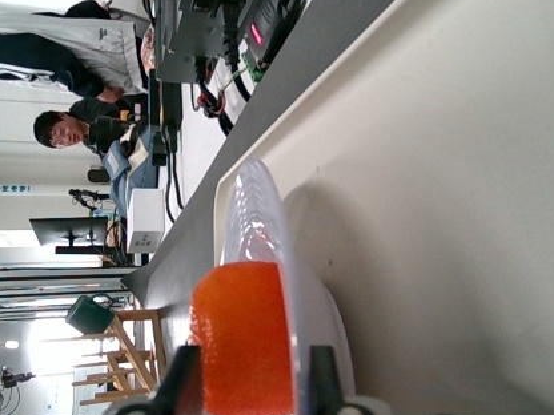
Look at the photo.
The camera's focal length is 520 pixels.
Would you say the spot at pixel x=545, y=395 or the spot at pixel x=308, y=112 is farther from the camera? -> That's the spot at pixel x=308, y=112.
Which is nearest the camera out of the spot at pixel x=480, y=246 and the spot at pixel x=116, y=277? -> That's the spot at pixel x=480, y=246.
Depth of the spot at pixel x=450, y=377 from the viewer? -> Depth: 6 inches.
what is distance of the spot at pixel x=141, y=226 to the camera -> The depth is 41 inches.
Compute the depth of the spot at pixel x=177, y=237 in camera coordinates. -> Estimated at 30 inches.
How far apart, point to point, are the spot at pixel x=116, y=277 and the spot at pixel x=308, y=112? -> I get 48 inches.
Kindly provide the distance between the spot at pixel x=450, y=377 and the spot at pixel x=141, y=226. -> Best guess: 37 inches.
